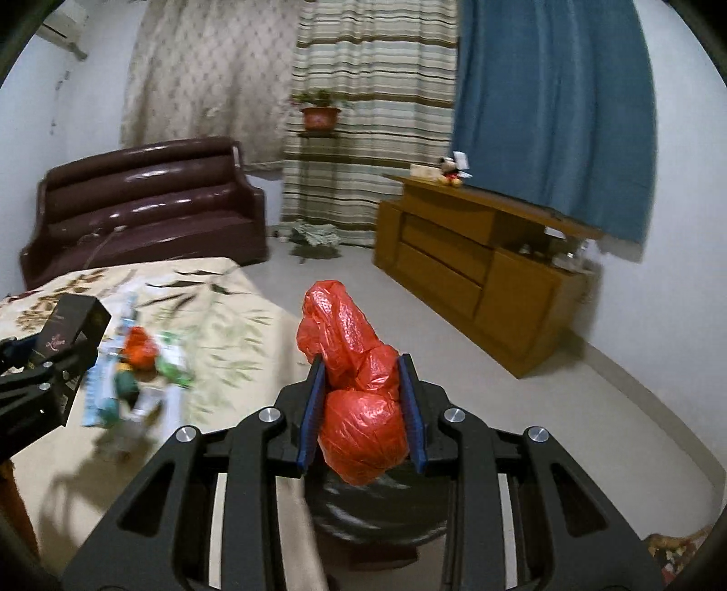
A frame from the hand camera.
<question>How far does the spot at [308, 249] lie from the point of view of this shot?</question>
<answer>2299 millimeters from the camera.</answer>
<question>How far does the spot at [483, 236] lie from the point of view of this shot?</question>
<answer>1128 millimeters from the camera.</answer>
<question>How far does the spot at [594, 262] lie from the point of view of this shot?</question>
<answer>1120 millimeters from the camera.</answer>
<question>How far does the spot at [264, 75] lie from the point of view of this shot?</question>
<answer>1795 millimeters from the camera.</answer>
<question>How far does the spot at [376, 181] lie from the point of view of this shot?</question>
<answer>2137 millimeters from the camera.</answer>
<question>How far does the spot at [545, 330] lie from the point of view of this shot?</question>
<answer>995 millimeters from the camera.</answer>
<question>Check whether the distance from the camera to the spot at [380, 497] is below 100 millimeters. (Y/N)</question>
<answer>N</answer>
